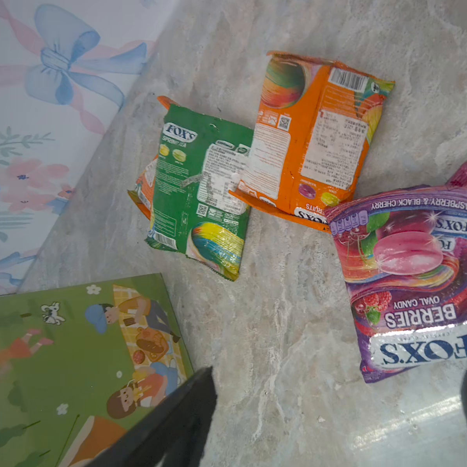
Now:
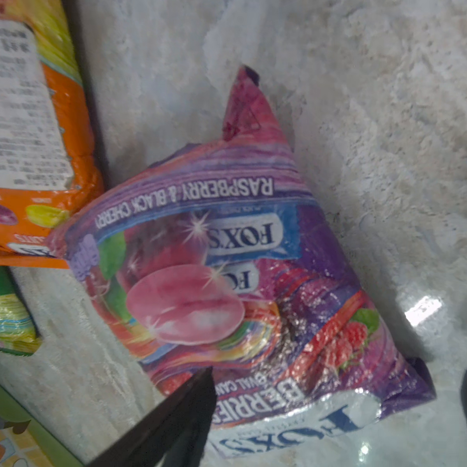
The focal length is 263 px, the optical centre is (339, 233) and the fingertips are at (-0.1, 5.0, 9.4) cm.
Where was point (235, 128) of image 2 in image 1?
[458, 182]
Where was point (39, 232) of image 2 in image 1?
[321, 205]
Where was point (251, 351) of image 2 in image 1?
[437, 282]
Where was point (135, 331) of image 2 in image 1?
[367, 262]
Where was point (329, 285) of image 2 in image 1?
out of view
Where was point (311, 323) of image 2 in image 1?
out of view
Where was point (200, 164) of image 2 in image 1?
[444, 192]
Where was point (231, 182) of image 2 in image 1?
[457, 202]
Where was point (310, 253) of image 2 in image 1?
out of view
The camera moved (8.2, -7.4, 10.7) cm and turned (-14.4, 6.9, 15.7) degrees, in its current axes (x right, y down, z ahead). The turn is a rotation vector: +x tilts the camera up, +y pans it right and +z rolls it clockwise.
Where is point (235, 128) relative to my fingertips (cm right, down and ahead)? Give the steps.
Match in image 1: (458, 182)
Lens distortion: small
Without the rotation = (458, 182) rotated by (14.4, -6.9, -15.7) degrees = (403, 84)
Parallax in x = 403 − 235 = 168 px
Pixels from centre = 403 − 339 = 64 px
Depth = (focal length × move right − pixels from centre × move ahead) / parallax = (263 × 8.2 − 64 × 10.7) / 168 = (2156.6 − 684.8) / 168 = 1471.8 / 168 = 8.8 cm
Right of the camera ≈ -3.5 cm
Down from the camera ≈ -3.3 cm
Offset = (right, down, depth) − fingertips = (-3.5, -3.3, 8.8) − (-0.1, 5.0, 9.4) = (-3.4, -8.3, -0.6) cm
Is that point where the fingertips would close? no
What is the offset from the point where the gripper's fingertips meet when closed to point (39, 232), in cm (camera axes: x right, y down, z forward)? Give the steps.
Match in image 1: (321, 205)
Lens distortion: small
Without the rotation = (321, 205) rotated by (14.4, -6.9, -15.7) degrees = (270, 146)
Parallax in x = 270 − 39 = 231 px
Pixels from centre = 270 − 339 = -69 px
Depth = (focal length × move right − pixels from centre × move ahead) / parallax = (263 × 8.2 − (-69) × 10.7) / 231 = (2156.6 − (-738.3)) / 231 = 2894.9 / 231 = 12.5 cm
Right of the camera = (x − centre x) × depth / focal length = (39 − 339) × 12.5 / 263 = -14.3 cm
Down from the camera = (y − centre y) × depth / focal length = (232 − 233) × 12.5 / 263 = 0.0 cm
Offset = (right, down, depth) − fingertips = (-14.3, 0.0, 12.5) − (-0.1, 5.0, 9.4) = (-14.2, -5.0, 3.1) cm
Is that point where the fingertips would close? no
